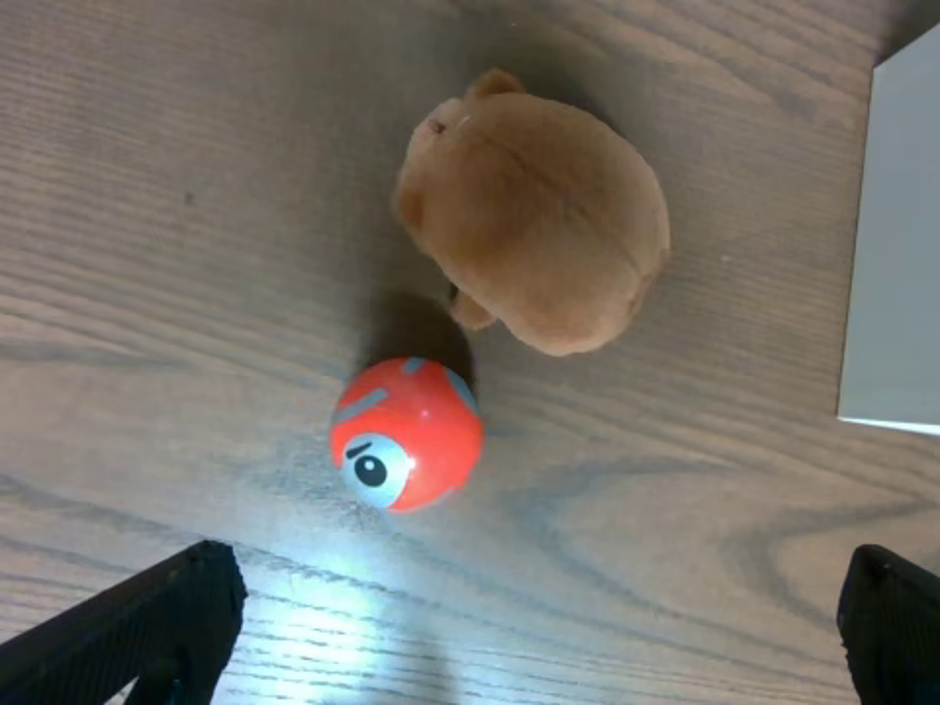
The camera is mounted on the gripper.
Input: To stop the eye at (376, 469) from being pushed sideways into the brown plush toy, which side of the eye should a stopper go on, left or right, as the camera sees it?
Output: Right
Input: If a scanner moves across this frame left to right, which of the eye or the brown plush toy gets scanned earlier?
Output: The eye
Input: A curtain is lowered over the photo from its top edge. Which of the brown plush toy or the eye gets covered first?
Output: The brown plush toy
